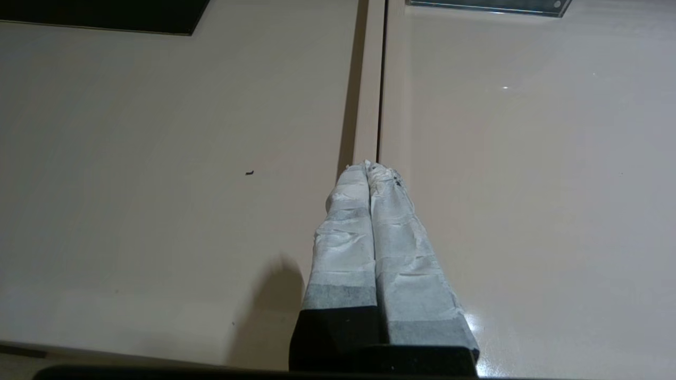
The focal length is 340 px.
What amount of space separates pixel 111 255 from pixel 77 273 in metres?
0.021

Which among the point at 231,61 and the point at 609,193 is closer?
the point at 609,193

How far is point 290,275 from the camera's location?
0.209m

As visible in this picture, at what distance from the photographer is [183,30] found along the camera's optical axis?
32.5 centimetres

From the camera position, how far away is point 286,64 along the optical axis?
0.303 meters

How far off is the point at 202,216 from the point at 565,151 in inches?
10.53

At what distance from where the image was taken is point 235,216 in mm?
230

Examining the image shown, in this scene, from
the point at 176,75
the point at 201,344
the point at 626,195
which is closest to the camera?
the point at 201,344

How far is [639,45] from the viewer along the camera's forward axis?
31.2cm

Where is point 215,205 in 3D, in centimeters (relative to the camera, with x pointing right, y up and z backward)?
(-8.4, -1.1, -23.3)

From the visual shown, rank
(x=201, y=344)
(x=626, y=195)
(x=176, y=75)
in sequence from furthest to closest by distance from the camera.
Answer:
(x=176, y=75), (x=626, y=195), (x=201, y=344)

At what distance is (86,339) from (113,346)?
0.017m

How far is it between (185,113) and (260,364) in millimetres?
198

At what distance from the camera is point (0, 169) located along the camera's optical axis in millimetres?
249

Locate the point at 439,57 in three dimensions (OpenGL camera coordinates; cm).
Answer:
(9.1, 12.0, -30.7)

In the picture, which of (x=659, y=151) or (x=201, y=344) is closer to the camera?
(x=201, y=344)

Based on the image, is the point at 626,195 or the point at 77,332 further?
the point at 626,195

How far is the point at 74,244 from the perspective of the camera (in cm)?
22.1

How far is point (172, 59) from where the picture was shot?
30.8 cm

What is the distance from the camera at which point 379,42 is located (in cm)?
30.4

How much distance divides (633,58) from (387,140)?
0.249m

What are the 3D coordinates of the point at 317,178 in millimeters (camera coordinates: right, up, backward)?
(-14, 8, -244)

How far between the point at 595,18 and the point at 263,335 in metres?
0.413
